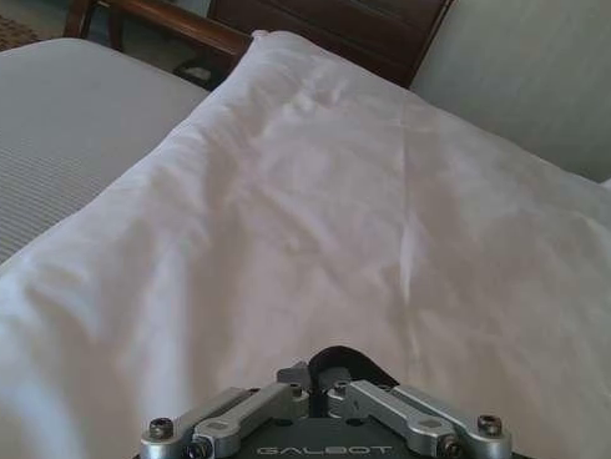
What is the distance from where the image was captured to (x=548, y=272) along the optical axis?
66.5cm

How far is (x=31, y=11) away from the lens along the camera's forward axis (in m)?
2.592

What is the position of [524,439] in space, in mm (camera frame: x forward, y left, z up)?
(372, -167, -161)

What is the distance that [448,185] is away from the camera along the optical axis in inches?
30.85

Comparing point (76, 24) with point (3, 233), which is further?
point (76, 24)

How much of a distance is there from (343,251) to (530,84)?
3060mm

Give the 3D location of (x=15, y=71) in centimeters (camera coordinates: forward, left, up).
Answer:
(95.5, 57.0, 31.0)

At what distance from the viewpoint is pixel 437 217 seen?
65.3 centimetres

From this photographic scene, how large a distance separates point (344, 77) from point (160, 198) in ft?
2.460

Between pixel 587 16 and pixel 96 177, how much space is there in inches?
121.54

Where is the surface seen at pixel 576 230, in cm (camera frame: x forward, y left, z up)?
(85.9, -46.2, -0.2)

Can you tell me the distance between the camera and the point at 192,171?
523mm

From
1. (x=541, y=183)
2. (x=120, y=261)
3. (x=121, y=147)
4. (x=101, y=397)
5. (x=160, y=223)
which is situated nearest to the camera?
(x=101, y=397)

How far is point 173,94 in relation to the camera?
116.0 centimetres

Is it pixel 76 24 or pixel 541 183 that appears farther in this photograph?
pixel 76 24

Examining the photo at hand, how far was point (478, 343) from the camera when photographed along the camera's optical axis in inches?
17.77

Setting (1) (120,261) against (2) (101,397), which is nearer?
(2) (101,397)

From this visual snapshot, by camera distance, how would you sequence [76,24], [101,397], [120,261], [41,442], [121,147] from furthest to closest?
1. [76,24]
2. [121,147]
3. [120,261]
4. [101,397]
5. [41,442]

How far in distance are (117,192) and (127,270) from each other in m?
0.126

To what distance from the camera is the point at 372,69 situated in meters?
2.724

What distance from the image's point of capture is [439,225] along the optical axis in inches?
25.13

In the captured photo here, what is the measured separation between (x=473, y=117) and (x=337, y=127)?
2686 millimetres

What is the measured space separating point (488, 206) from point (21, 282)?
663 mm
